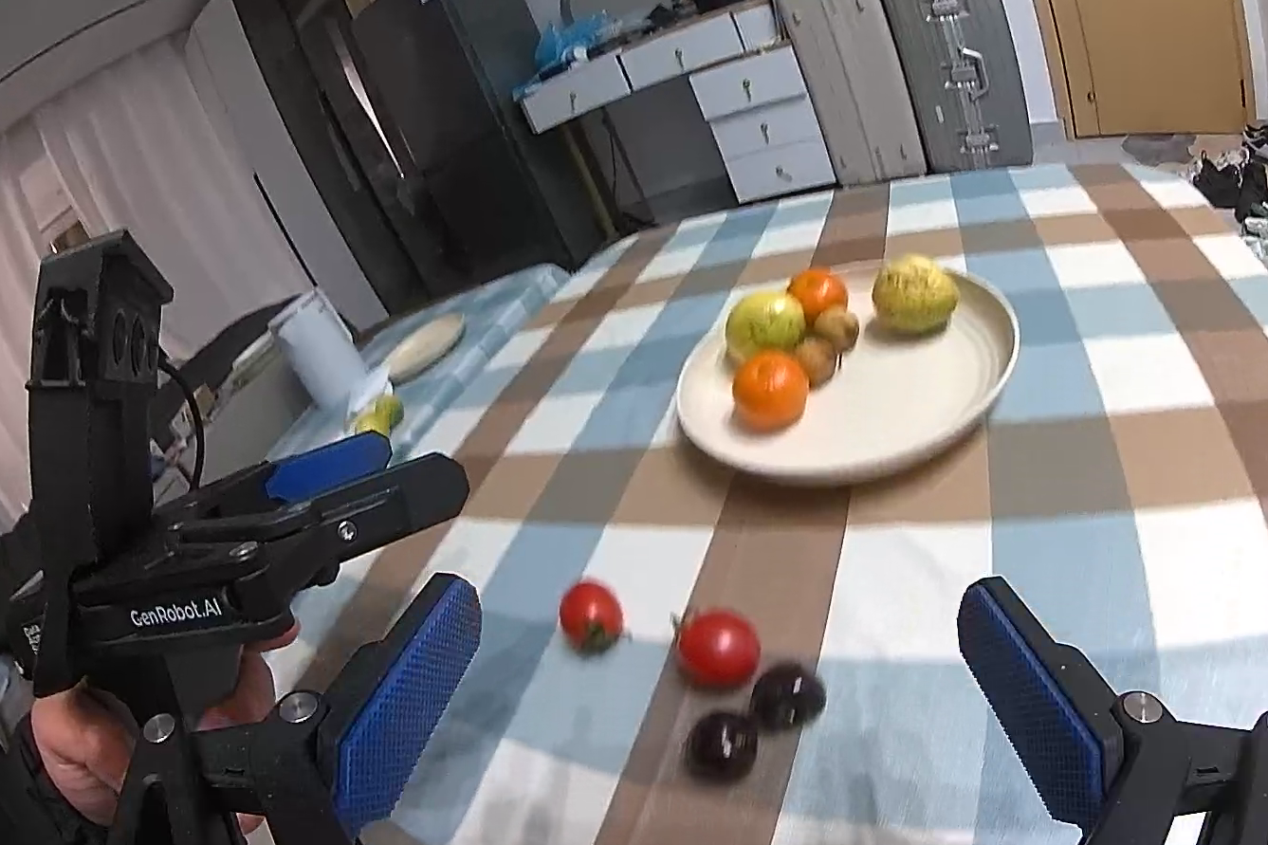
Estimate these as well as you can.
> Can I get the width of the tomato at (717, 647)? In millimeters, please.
Looks like 36 millimeters.
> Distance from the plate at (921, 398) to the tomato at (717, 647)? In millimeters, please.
Around 202 millimeters, point to point.
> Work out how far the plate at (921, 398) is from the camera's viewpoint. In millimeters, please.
346 millimeters.
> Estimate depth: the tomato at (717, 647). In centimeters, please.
It's about 23.3 centimeters away.
